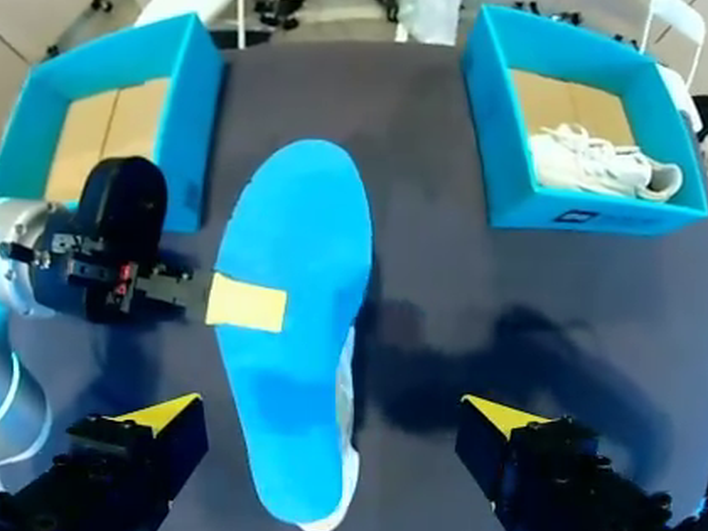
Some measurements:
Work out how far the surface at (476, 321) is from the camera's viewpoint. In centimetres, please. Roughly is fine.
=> 45 centimetres
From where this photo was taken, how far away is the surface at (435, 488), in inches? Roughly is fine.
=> 16 inches
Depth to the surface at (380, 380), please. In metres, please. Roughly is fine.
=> 0.44 metres
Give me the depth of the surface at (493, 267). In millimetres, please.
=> 464 millimetres
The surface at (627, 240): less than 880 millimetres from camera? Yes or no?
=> yes
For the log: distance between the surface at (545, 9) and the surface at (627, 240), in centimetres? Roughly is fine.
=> 184 centimetres
